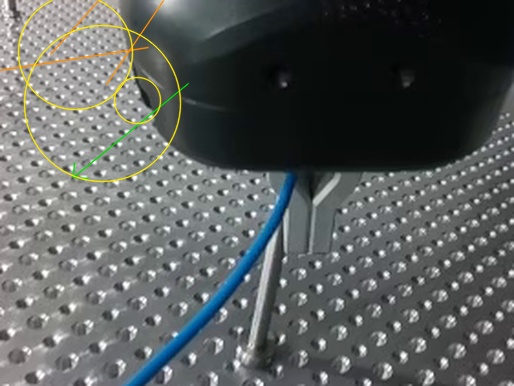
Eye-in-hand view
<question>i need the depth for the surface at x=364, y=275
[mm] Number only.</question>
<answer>314</answer>
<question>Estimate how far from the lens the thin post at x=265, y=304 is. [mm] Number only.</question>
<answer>233</answer>
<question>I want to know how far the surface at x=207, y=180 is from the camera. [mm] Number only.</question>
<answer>376</answer>
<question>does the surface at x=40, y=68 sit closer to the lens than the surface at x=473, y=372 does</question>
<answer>Nope.</answer>
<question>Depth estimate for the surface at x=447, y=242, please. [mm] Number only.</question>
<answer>352</answer>
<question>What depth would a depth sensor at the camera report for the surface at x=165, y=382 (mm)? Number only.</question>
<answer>235</answer>
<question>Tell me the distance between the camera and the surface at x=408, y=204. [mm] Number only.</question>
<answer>386</answer>
